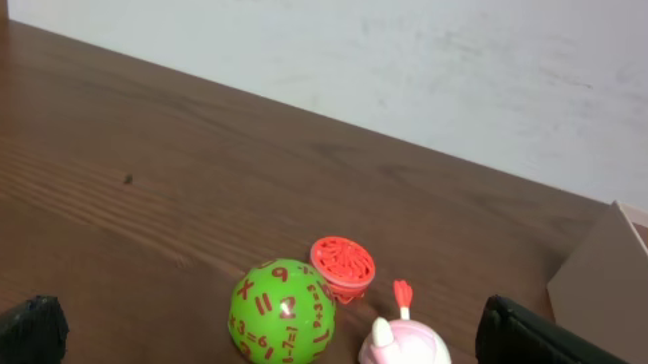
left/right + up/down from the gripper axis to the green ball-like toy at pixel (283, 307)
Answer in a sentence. The alignment correction needed for the green ball-like toy at pixel (283, 307) in the gripper's own frame is 1.1 centimetres right and 10.3 centimetres down.
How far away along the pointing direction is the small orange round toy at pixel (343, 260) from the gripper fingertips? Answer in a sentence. Ignoring sideways offset, the small orange round toy at pixel (343, 260) is ahead of the fingertips along the gripper's pointing direction by 20.2 centimetres.
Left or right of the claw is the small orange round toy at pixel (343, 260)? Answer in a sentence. Measured against the claw, the small orange round toy at pixel (343, 260) lies right.
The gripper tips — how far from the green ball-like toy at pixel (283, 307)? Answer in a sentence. The gap from the gripper tips to the green ball-like toy at pixel (283, 307) is around 15.1 centimetres.
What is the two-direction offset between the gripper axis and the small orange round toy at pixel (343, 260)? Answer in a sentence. In the gripper frame, pointing the fingers straight at the small orange round toy at pixel (343, 260) calls for a shift of 6.2 centimetres right and 14.3 centimetres down.
